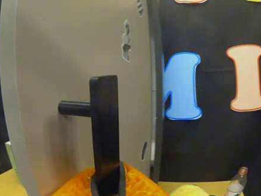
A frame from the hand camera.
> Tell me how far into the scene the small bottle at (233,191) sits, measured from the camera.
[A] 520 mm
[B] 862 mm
[A] 520 mm
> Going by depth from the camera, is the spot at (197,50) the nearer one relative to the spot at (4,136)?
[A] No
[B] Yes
[B] Yes
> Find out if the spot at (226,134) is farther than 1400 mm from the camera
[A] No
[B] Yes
[A] No
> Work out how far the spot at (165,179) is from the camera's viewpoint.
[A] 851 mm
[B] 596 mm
[A] 851 mm
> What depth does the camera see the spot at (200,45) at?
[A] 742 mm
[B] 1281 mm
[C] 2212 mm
[A] 742 mm
